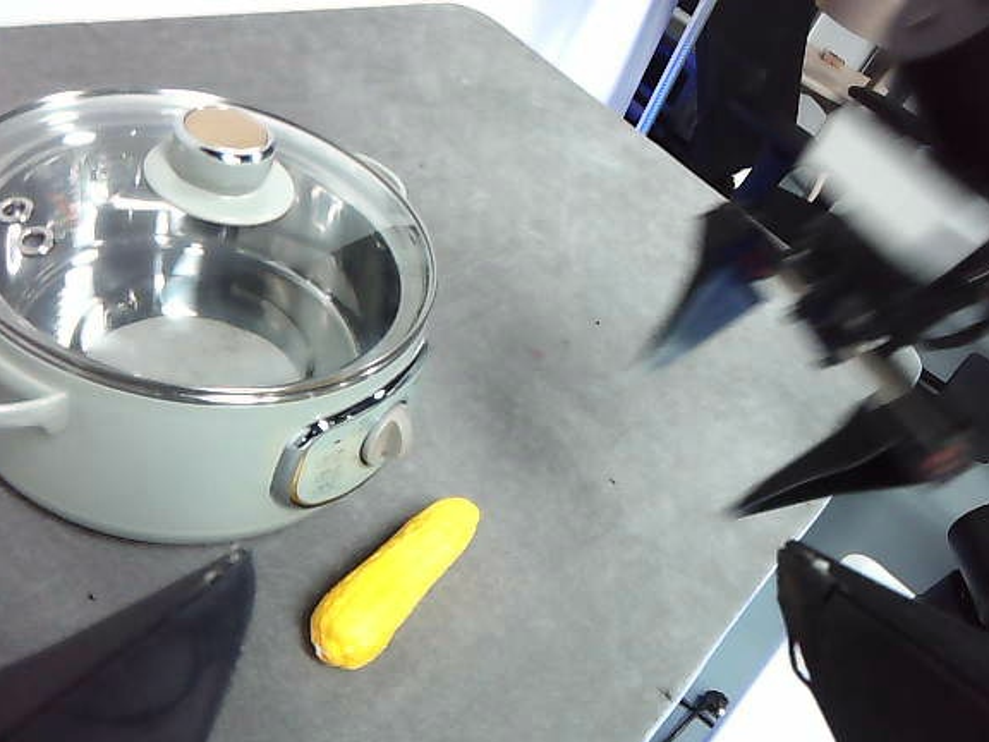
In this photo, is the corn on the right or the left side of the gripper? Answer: left
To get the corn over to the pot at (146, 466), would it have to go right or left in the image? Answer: left
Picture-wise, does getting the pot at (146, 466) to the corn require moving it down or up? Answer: down
